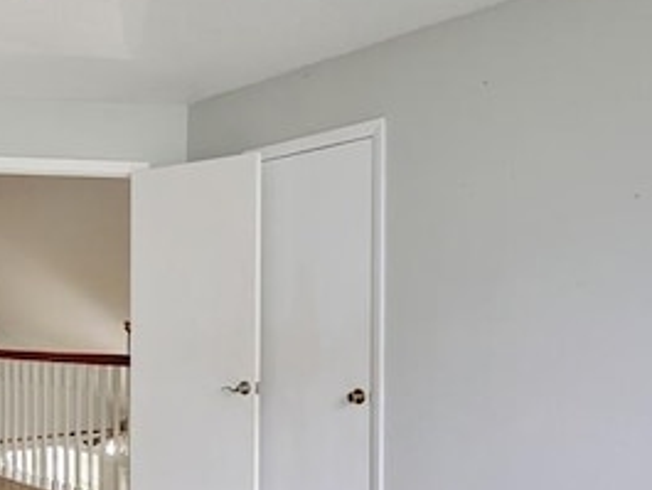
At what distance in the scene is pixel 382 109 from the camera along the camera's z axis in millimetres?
3264

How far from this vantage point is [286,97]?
363cm

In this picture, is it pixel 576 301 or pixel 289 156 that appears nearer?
pixel 576 301

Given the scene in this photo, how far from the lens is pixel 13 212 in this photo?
666cm

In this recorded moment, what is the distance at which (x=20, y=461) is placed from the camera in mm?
5125

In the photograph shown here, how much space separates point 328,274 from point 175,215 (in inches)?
34.8

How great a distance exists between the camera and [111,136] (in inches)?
155

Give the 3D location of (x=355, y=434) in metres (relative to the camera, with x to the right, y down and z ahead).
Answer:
(0.12, 0.81, 3.21)

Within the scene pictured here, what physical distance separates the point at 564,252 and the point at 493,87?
67 cm

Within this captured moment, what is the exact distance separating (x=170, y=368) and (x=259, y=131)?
4.04ft

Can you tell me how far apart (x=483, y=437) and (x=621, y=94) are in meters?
1.24

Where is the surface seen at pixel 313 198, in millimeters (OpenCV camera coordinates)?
(-71, -199, 3450)

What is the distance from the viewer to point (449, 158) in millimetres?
3047

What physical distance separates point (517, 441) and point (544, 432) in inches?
4.1

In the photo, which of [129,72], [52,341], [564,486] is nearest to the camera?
[564,486]

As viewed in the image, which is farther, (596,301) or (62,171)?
(62,171)

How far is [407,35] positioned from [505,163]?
70cm

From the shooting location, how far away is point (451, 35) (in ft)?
10.1

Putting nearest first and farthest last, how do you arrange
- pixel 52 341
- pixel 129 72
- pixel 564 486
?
pixel 564 486
pixel 129 72
pixel 52 341

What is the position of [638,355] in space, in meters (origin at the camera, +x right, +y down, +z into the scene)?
(0.97, 0.36, 2.55)

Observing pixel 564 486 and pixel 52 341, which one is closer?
pixel 564 486

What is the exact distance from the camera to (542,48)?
2857 millimetres

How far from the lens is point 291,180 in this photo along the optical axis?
3.54m
